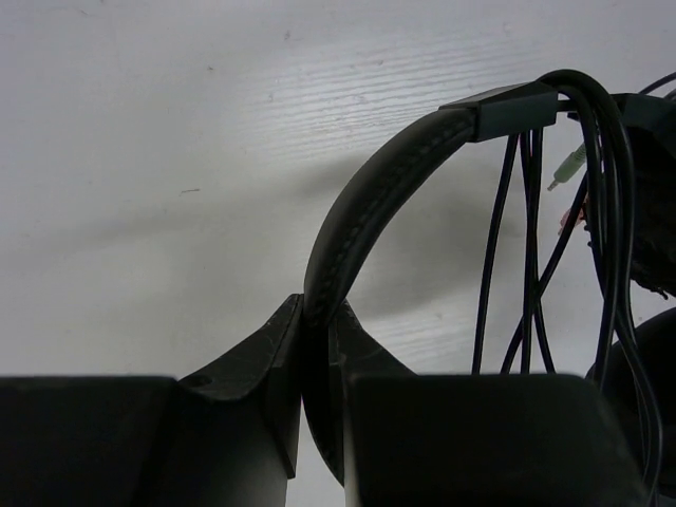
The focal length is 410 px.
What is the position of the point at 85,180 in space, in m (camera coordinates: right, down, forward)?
(-0.131, -0.041, 0.209)

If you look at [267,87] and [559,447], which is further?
[267,87]

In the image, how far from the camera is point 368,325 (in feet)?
0.83

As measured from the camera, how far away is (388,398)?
3.3 cm

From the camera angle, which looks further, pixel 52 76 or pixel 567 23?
pixel 567 23

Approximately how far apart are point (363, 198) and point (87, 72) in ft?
0.57

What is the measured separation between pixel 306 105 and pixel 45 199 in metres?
0.14

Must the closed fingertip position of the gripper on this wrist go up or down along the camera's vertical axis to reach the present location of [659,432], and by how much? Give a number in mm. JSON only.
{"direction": "down", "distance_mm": 43}

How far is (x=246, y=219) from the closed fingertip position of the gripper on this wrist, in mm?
99

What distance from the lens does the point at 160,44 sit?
0.663ft

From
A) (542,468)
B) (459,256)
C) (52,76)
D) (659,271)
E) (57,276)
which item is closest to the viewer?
(542,468)

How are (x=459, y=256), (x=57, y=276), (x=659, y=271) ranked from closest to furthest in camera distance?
(x=659, y=271) → (x=57, y=276) → (x=459, y=256)

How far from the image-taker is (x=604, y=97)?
4.41 inches

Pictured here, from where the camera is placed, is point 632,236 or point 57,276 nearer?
point 632,236

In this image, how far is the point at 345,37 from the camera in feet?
0.71

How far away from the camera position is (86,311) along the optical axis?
8.80 inches

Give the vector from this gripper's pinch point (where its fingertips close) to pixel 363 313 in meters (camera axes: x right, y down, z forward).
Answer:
(0.020, 0.016, 0.103)

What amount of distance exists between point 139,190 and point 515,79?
0.715 feet

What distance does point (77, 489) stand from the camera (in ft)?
0.09

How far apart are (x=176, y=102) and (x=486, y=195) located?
0.593 ft

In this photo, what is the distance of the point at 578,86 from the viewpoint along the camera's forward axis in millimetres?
114

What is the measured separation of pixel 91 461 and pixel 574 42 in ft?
0.96

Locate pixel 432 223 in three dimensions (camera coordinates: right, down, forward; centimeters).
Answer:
(5.5, -2.2, 24.7)

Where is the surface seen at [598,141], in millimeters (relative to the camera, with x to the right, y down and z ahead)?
(72, -33, 114)

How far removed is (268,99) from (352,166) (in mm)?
57

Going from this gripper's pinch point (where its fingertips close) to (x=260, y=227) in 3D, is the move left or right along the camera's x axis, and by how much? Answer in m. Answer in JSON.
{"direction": "left", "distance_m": 0.039}

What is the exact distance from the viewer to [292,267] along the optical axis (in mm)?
238
